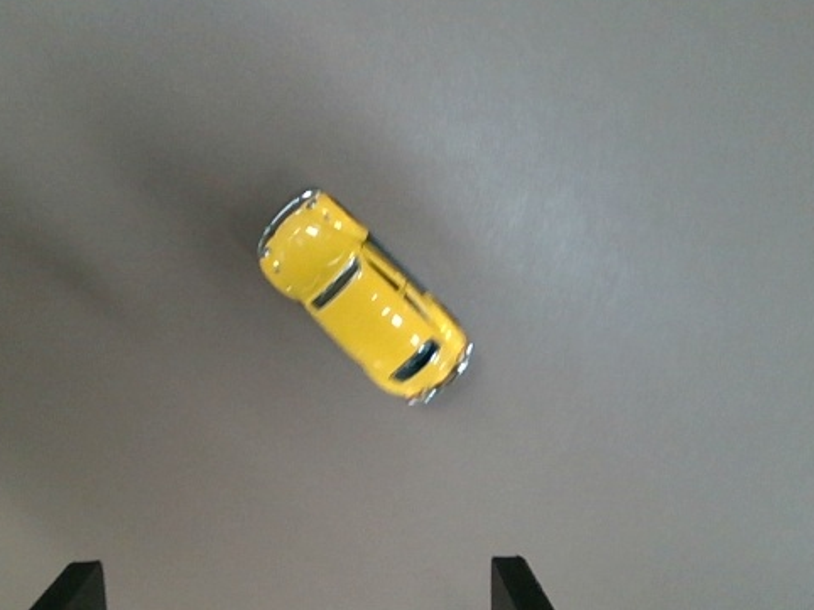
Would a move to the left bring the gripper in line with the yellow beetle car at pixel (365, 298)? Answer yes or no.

no

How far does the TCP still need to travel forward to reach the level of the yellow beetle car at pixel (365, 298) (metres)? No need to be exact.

0.12 m

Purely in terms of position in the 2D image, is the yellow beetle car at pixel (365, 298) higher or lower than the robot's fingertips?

higher

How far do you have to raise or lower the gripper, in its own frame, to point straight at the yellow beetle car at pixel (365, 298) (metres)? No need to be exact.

0.06 m up

